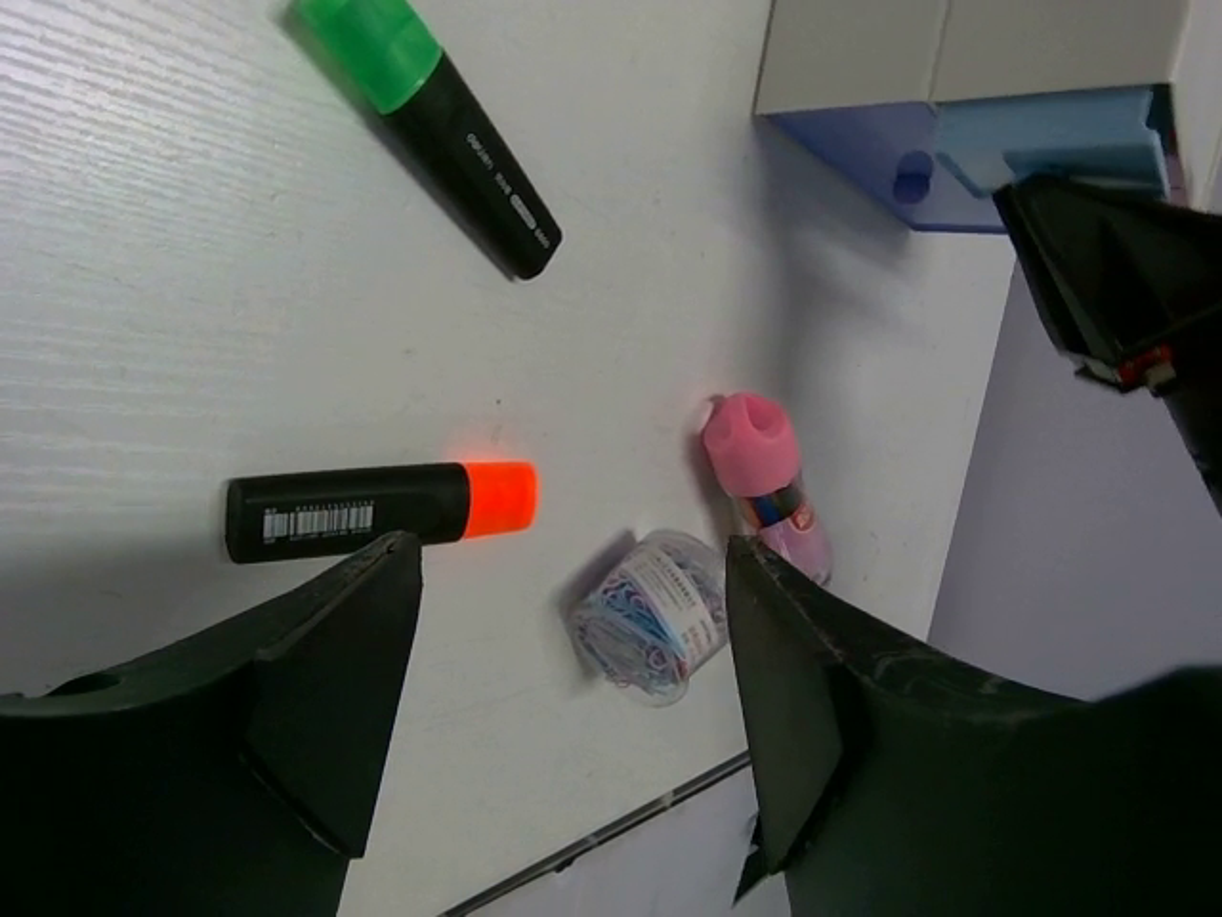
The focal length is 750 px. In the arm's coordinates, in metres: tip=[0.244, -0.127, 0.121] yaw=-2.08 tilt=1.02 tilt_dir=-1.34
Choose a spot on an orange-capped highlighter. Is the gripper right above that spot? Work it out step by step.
Orange-capped highlighter: at (316, 514)
Going straight down, the gripper lands at: (291, 459)
Gap right in the picture ≈ 0.000 m
Gap up in the picture ≈ -0.014 m
Picture right, in the arm's axes = (cos(yaw), sin(yaw)) = (cos(-2.08), sin(-2.08)) = (-0.487, -0.873)
Picture up, in the arm's axes = (-sin(yaw), cos(yaw)) = (0.873, -0.487)
Move = gap right * picture right + gap up * picture up = 0.000 * (-0.487, -0.873) + (-0.014) * (0.873, -0.487) = (-0.012, 0.007) m
New position = tip + move = (0.244, -0.127) + (-0.012, 0.007) = (0.232, -0.120) m
Distance to move = sqrt((-0.012)^2 + 0.007^2) = 0.014 m
Lined up (within 0.02 m)? 0.014 < 0.02, so yes
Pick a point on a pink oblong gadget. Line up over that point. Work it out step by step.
Pink oblong gadget: at (749, 438)
Going straight down, the gripper lands at: (291, 459)
Gap right in the picture ≈ 0.210 m
Gap up in the picture ≈ -0.026 m, after correcting for the viewing angle (in raw pixels, the point is above the landing spot)
Picture right, in the arm's axes = (cos(yaw), sin(yaw)) = (cos(-2.08), sin(-2.08)) = (-0.487, -0.873)
Picture up, in the arm's axes = (-sin(yaw), cos(yaw)) = (0.873, -0.487)
Move = gap right * picture right + gap up * picture up = 0.210 * (-0.487, -0.873) + (-0.026) * (0.873, -0.487) = (-0.125, -0.171) m
New position = tip + move = (0.244, -0.127) + (-0.125, -0.171) = (0.119, -0.298) m
Distance to move = sqrt((-0.125)^2 + (-0.171)^2) = 0.212 m
Already lined up (within 0.02 m)? 0.212 >= 0.02, so no
